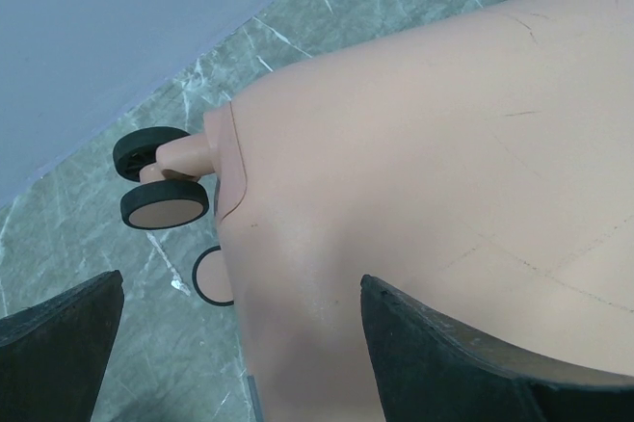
Is it a move to the right to line the TCP up with the small wheel at <133, 151>? Write 1 for yes and 0 for no. Answer: 0
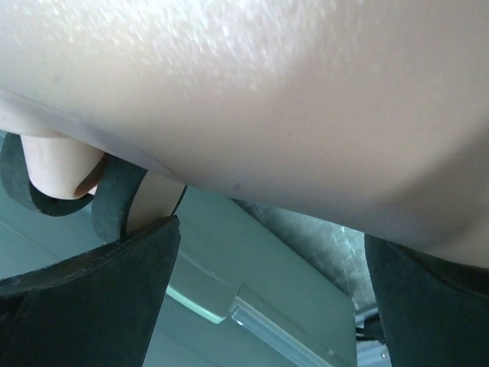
Is it a move to the right to line the TCP up with the black-rimmed caster wheel at <124, 179>? Write 1 for yes and 0 for no. Answer: 0
